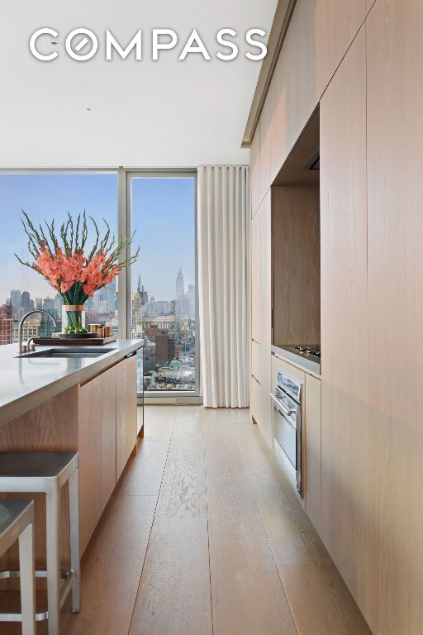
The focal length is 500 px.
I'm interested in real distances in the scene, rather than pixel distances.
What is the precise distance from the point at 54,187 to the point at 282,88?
335cm

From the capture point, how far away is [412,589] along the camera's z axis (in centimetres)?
114

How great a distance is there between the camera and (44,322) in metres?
5.38

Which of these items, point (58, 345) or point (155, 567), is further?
point (58, 345)

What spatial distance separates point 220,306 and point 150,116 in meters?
2.03

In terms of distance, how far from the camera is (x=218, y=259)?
524cm

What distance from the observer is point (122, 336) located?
17.6 ft

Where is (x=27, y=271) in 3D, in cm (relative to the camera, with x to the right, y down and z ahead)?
(-199, -50, 538)

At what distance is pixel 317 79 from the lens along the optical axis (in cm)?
202

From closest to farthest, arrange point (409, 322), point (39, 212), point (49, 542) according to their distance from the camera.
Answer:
point (409, 322)
point (49, 542)
point (39, 212)

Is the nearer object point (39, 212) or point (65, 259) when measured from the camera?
point (65, 259)

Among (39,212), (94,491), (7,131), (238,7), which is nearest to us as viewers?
(94,491)

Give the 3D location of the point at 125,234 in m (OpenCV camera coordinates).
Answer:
(-0.92, -0.90, 5.37)

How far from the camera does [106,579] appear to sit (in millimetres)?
1875

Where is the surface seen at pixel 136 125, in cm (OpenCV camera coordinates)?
(-63, -161, 418)

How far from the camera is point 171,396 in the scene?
5.40m

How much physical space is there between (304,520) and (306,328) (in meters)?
1.27

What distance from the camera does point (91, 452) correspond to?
2.03 metres

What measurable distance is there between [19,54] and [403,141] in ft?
9.31

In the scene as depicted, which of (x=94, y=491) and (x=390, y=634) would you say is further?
(x=94, y=491)

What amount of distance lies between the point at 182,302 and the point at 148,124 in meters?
1.97

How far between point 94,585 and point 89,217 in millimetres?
4216

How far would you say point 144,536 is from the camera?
88.1 inches
